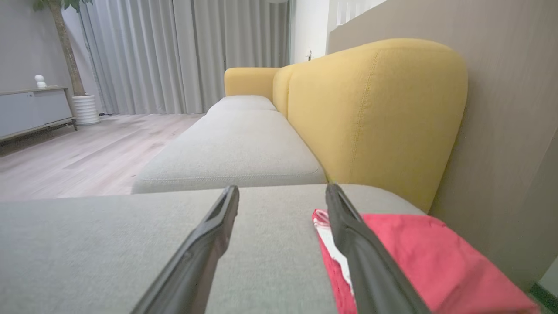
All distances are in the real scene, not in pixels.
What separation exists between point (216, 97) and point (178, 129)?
46.85 inches

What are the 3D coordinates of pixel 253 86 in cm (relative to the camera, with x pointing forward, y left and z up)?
(263.6, 31.5, 108.6)

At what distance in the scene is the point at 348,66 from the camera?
1.869 feet

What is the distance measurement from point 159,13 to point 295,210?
3768 millimetres

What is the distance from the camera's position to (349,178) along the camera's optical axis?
1.957 feet

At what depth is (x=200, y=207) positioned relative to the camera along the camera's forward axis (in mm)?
362

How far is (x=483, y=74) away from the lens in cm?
49.7

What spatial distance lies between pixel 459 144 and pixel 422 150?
4.72 inches

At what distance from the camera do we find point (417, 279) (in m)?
0.215

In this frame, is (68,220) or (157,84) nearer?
(68,220)

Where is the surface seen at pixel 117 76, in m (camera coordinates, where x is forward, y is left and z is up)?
(3.133, 2.419, 1.473)

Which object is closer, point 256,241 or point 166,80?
point 256,241

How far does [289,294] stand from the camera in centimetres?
22.0

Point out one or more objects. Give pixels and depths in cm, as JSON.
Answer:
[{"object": "folded garment", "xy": [413, 257], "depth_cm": 24.2}, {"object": "wall", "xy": [501, 108], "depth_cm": 46.3}]

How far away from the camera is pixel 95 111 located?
273.1cm

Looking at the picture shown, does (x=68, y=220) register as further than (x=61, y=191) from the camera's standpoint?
No

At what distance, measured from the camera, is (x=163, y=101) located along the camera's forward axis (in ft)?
10.957

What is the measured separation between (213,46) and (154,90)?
1.127 meters
